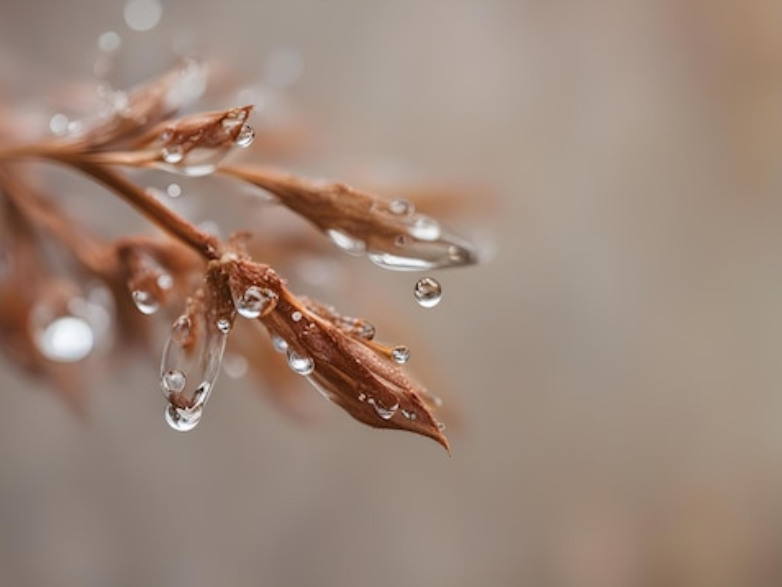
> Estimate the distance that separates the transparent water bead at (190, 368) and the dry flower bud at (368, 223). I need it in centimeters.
1.0 cm
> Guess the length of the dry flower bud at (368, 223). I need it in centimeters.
1.1 cm
